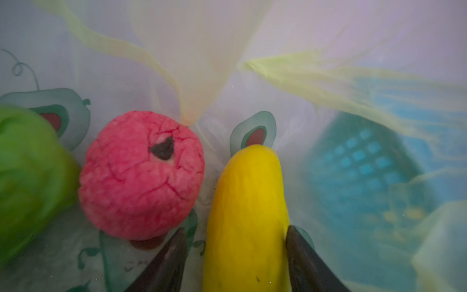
Question: Which side of the yellow fruit at x=245, y=257, left or right as the camera sees it, would you poke so that it slides closer to the cracked round pink-red fruit at x=141, y=177?
Answer: right

Question: When adding a border on one side to centre the cracked round pink-red fruit at x=141, y=177, which side gets the border, left or right?
Answer: left

Question: Pulling the green fruit at x=39, y=168 toward the side edge of the photo it's farthest from: left or right?
Answer: right

Question: Pushing the green fruit at x=39, y=168 from its left side in the image, would it travel toward the middle or the edge of the photo?
Answer: the middle

Question: Looking from the bottom of the picture upward, is the cracked round pink-red fruit at x=141, y=177 seen earlier than the yellow fruit at x=245, y=257?
Answer: no

